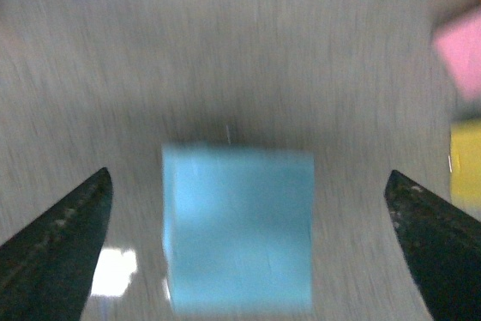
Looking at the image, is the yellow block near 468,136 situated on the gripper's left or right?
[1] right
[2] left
[1]

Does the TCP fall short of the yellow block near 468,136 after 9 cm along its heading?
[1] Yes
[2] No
[1]

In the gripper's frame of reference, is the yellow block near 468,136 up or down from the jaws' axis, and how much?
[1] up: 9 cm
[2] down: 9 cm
[2]

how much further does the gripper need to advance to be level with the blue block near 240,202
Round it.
3 cm

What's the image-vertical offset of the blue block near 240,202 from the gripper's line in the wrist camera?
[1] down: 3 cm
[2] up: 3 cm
[1]

